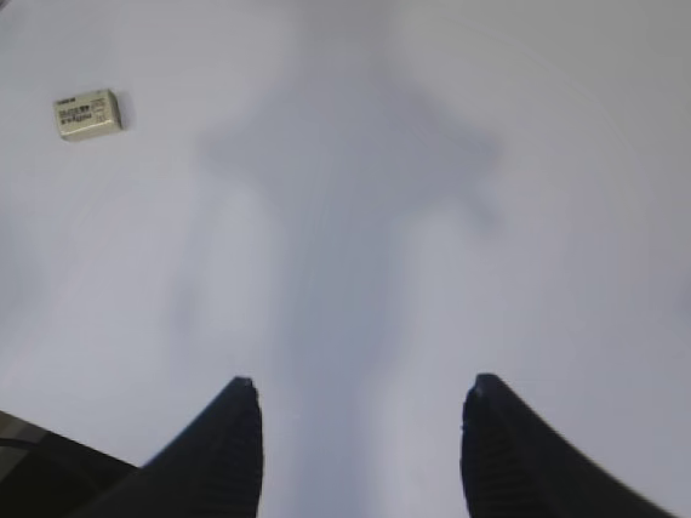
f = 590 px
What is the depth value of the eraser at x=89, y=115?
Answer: About 34.0 centimetres.
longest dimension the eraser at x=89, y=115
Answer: About 3.7 centimetres.
